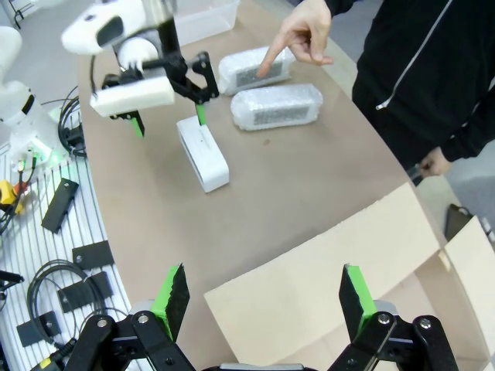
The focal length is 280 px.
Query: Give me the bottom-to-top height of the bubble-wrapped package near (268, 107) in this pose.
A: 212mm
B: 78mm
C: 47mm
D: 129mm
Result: B
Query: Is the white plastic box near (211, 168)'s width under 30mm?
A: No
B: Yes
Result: A
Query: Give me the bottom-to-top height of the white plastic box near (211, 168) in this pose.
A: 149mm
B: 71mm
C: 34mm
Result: B
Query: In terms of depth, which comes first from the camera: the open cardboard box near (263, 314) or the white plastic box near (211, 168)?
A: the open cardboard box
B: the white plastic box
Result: A
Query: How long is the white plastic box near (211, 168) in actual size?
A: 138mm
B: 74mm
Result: A
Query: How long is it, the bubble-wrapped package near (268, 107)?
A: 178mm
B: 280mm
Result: A
